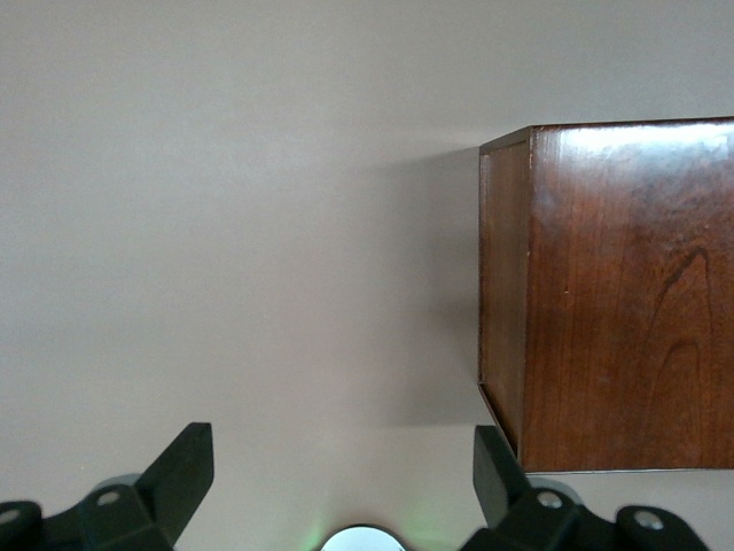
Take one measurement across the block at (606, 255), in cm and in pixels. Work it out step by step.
Actual size ≈ 34.1 cm
Edges: (606, 123), (606, 470)
Size in pixels = 470 − 123 = 347 px
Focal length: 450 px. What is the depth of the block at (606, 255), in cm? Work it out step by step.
Depth = focal length × actual size / size in pixels = 450 × 34.1 / 347 = 44.2 cm
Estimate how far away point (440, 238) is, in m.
0.623
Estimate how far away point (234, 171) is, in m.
0.613
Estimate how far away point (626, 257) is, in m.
0.409
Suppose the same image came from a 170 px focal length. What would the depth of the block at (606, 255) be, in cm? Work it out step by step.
Depth = focal length × actual size / size in pixels = 170 × 34.1 / 347 = 16.7 cm
